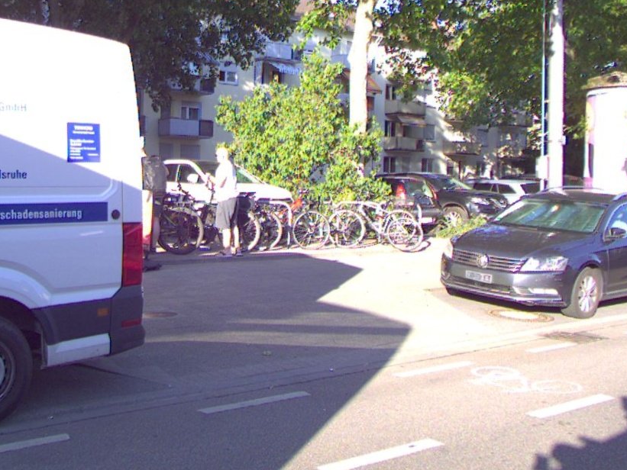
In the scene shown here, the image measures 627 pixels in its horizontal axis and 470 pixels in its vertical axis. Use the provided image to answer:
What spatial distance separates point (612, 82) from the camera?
72.0 ft

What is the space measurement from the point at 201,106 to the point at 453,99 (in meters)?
17.7

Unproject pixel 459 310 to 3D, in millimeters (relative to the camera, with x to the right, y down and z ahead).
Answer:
(1653, 848, 9532)

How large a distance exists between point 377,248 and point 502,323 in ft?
18.0

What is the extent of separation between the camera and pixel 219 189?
11.9 metres

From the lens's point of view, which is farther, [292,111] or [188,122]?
[188,122]

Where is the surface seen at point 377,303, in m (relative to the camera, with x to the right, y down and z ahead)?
(0.72, 0.77, 9.43)

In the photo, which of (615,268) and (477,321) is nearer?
(477,321)

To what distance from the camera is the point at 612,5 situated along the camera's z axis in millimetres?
24240

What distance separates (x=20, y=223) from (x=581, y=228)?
25.4 feet

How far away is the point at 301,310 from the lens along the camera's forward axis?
8622 millimetres

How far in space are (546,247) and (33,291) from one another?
22.3 ft

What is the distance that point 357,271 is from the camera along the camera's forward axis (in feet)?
38.4

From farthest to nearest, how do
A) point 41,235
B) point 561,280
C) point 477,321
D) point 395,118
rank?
point 395,118 → point 561,280 → point 477,321 → point 41,235

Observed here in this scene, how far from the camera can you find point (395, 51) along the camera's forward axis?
93.6 feet

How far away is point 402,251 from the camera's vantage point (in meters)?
14.5

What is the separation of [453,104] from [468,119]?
147 cm

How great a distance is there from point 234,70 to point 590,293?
43.1 metres

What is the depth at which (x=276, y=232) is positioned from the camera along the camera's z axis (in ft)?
45.0

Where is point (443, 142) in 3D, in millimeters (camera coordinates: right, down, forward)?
(10561, -7610, 66851)

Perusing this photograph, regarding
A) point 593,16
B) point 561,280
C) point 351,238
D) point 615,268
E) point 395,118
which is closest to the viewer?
point 561,280

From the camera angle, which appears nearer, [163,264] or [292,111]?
[163,264]

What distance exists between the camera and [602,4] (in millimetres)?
23784
